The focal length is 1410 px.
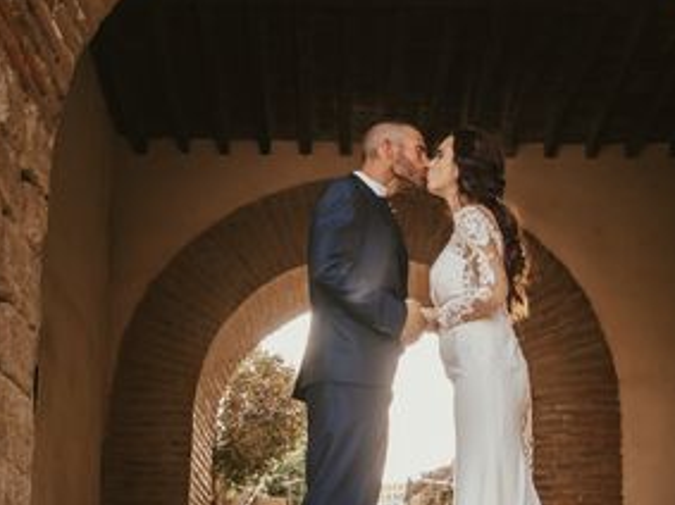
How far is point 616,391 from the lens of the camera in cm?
931

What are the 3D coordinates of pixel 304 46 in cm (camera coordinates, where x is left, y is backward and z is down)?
(19, -810, -118)

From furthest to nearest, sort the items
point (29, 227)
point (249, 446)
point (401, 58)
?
point (249, 446), point (401, 58), point (29, 227)

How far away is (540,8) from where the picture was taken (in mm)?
7534

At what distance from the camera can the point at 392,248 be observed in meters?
4.80

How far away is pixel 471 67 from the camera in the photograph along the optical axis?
8463 millimetres

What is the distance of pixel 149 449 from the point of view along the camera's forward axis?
9.10 meters

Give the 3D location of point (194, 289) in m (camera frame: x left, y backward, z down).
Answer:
(0.95, -9.40, 0.25)

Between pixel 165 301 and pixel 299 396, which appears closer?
pixel 299 396

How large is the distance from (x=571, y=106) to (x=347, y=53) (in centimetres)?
159

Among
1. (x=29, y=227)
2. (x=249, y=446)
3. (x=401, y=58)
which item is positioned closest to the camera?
(x=29, y=227)

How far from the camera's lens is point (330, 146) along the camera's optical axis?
9.64 m

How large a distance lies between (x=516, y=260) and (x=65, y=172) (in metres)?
3.66

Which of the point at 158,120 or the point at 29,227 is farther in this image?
the point at 158,120

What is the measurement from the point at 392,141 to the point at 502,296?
708 mm

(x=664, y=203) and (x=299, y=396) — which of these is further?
(x=664, y=203)

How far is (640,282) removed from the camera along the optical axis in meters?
9.47

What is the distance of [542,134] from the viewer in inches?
373

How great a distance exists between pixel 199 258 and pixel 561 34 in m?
2.92

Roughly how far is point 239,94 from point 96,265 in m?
1.41

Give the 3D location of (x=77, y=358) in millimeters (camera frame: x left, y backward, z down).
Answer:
(1513, -8248, 619)

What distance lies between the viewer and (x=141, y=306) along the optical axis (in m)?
9.29

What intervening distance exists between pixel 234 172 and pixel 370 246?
4.95 meters
